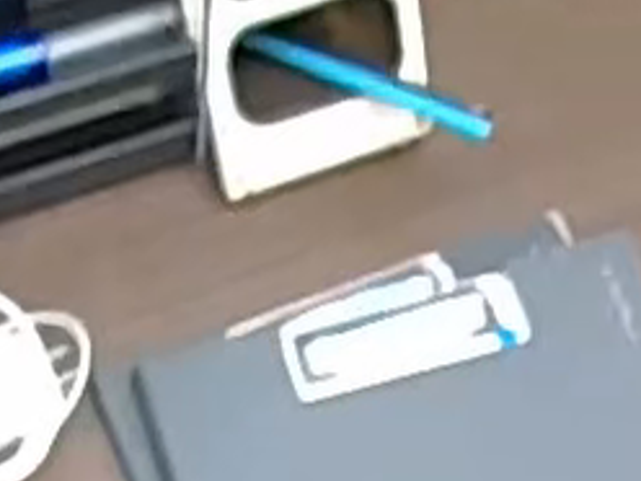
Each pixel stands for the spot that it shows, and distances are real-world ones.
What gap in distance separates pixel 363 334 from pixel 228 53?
14.0 cm

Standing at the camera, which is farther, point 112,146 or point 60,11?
point 112,146

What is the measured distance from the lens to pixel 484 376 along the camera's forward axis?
2.655 feet

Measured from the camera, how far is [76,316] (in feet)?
2.614

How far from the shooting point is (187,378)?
79.6 cm

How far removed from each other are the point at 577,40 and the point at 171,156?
0.227m

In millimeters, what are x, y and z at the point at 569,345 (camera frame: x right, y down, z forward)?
(110, 46, 817)

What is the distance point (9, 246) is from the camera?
2.730 feet

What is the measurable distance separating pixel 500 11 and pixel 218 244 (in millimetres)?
220

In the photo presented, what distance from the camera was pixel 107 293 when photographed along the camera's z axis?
2.678 feet

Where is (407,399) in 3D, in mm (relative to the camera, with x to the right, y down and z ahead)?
(38, 69, 804)

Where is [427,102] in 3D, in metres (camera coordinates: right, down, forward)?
(0.049, -0.063, 0.831)

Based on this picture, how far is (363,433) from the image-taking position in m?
0.793

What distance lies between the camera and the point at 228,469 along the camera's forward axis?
2.555ft

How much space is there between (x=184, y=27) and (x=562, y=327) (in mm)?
215

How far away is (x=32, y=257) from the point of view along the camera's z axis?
0.827m

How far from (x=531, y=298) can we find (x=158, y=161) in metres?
0.194

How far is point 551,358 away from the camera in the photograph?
0.813 meters

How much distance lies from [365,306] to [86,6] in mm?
185
